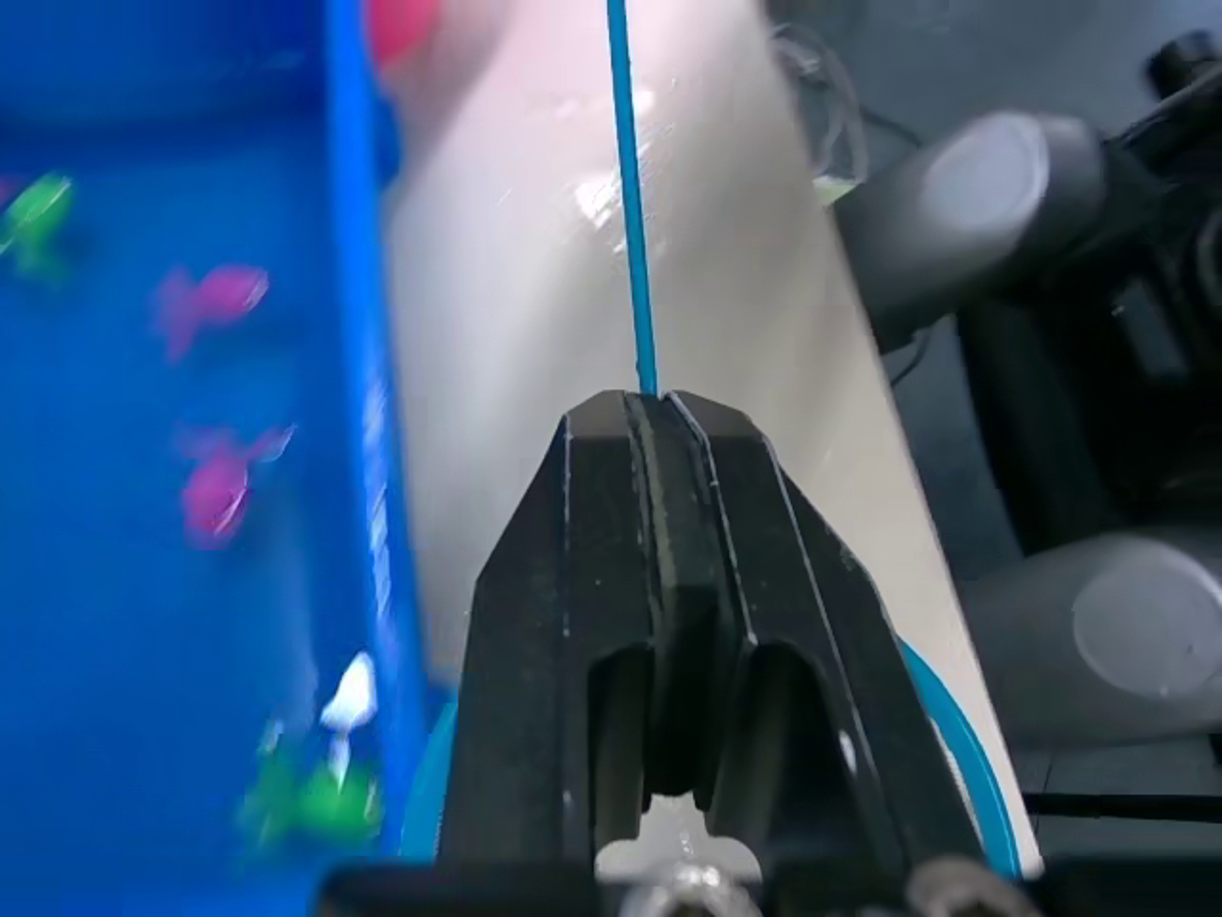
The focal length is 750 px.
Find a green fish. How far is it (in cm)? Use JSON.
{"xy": [31, 220], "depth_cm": 23.3}
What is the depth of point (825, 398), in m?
0.258
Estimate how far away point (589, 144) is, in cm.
30.0
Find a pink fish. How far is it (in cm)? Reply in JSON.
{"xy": [231, 291], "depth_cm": 23.3}
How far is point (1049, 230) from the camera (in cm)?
39.5
